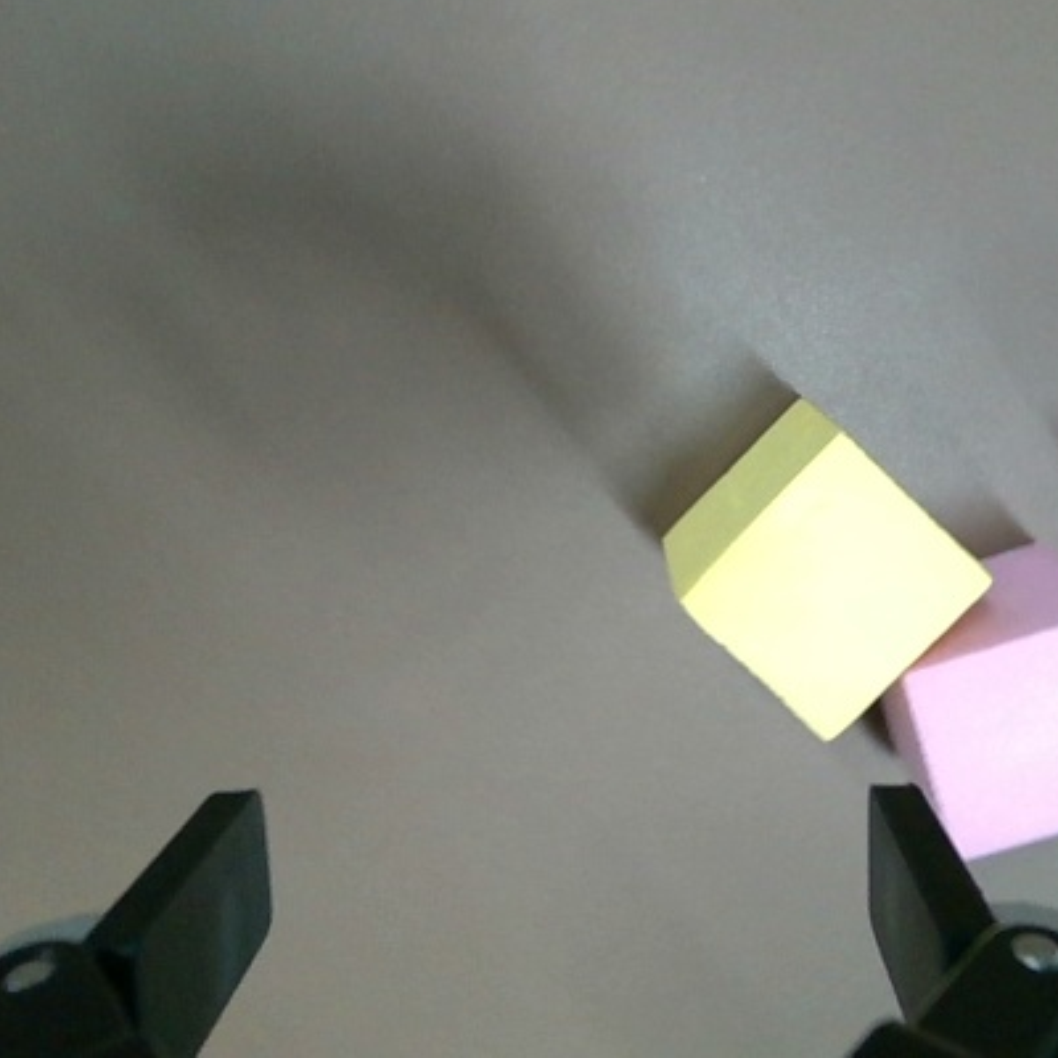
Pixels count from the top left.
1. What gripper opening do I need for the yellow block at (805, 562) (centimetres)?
Something like 7.4 cm.
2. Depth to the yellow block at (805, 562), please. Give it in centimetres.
Around 27.2 cm.
